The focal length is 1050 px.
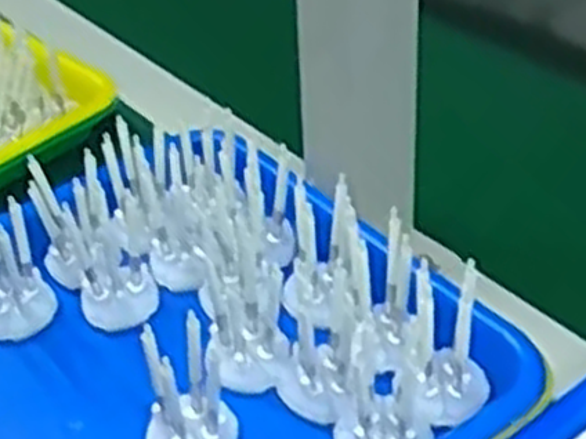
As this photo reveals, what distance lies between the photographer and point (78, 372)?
48.6cm

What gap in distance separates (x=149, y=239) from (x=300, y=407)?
0.400 ft

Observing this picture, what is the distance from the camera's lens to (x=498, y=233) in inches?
32.48

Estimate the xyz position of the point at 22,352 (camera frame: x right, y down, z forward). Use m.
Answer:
(-0.127, 0.063, 0.492)

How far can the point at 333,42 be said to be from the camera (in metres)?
0.483

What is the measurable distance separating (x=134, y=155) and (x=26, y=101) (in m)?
0.129

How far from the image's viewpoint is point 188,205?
1.723 ft

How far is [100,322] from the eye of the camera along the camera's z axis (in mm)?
495

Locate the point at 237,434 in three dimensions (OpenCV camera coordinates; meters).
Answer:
(-0.023, 0.087, 0.438)

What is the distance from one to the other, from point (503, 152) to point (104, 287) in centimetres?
41.1

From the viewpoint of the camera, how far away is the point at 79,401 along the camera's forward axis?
0.471m

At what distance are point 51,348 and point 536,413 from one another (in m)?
0.219

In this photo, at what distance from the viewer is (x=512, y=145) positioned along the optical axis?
80.5 centimetres

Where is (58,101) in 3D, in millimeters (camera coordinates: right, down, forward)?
(-143, -72, 631)

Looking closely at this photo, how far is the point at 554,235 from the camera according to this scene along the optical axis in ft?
2.730

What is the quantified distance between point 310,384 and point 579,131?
44.3cm

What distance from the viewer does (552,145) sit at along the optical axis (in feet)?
2.671
